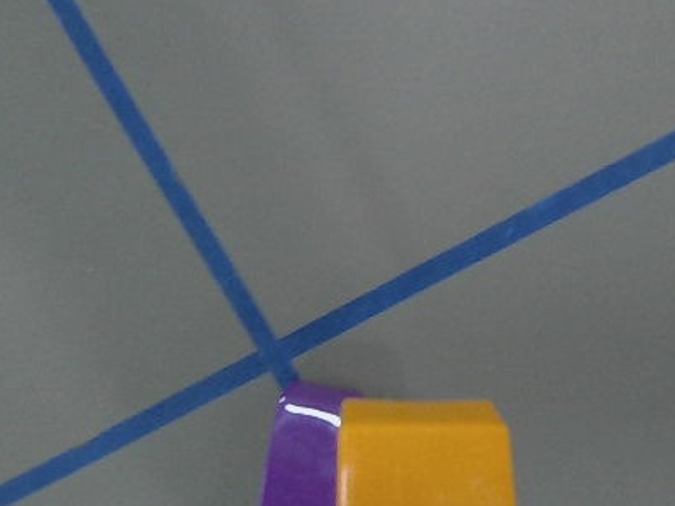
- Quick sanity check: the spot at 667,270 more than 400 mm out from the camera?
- No
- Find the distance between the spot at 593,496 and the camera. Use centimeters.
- Depth: 31.0 cm.
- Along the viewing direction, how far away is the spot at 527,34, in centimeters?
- I'd say 28.6 cm.
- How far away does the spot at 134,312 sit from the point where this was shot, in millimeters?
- Looks like 331 mm.
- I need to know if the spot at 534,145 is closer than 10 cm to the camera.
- No
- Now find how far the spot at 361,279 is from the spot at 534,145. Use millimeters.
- The distance is about 85 mm.
